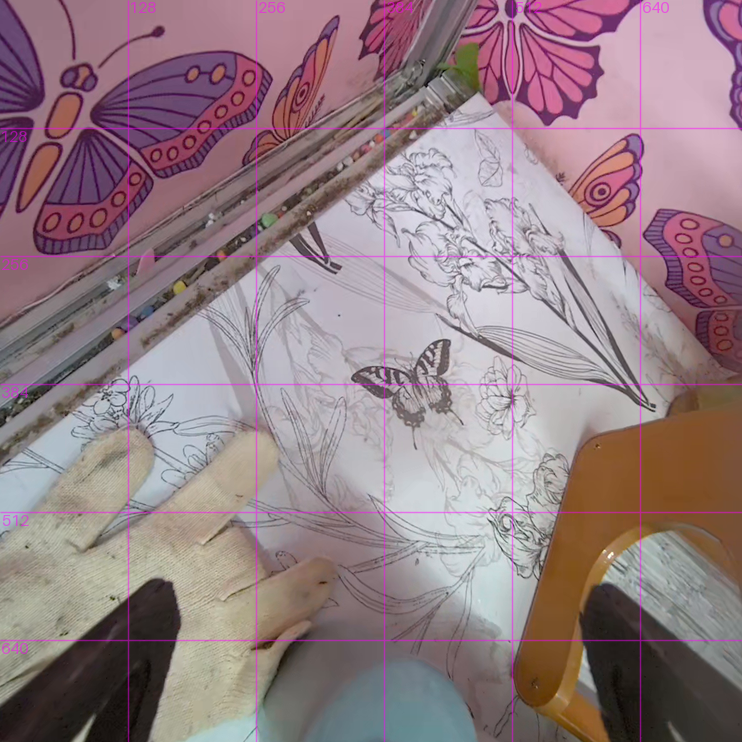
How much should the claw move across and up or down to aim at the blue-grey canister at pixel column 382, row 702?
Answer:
Left 0.001 meters, then down 0.089 meters.
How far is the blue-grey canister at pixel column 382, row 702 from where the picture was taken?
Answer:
0.158 meters.
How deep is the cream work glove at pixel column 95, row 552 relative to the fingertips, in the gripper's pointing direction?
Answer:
0.084 meters.
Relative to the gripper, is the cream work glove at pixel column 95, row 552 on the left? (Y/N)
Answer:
Y.
